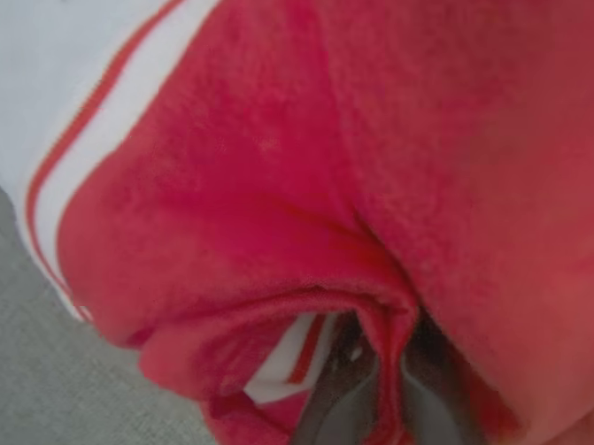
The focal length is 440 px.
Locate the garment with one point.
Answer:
(528, 130)

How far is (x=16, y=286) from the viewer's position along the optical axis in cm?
15.0

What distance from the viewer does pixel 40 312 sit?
0.485 feet

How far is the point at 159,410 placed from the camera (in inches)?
5.46

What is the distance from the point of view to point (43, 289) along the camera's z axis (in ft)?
0.484
